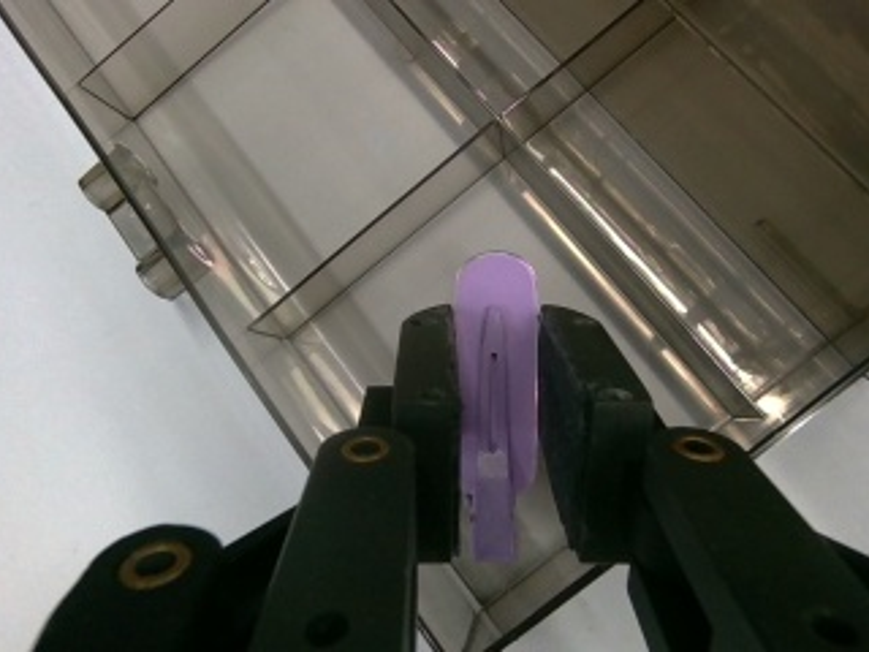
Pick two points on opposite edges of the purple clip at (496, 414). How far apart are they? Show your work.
Actual size: about 4.7 cm
Edges: (496, 254), (496, 560)
Size in pixels = 560 - 254 = 306 px
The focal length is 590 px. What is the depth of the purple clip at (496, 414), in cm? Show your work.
Depth = focal length * actual size / size in pixels = 590 * 4.7 / 306 = 9.1 cm
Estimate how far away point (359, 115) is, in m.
0.138
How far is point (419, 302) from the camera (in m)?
0.130
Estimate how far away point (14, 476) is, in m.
0.139
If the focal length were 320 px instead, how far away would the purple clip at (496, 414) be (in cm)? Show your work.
Depth = focal length * actual size / size in pixels = 320 * 4.7 / 306 = 4.9 cm
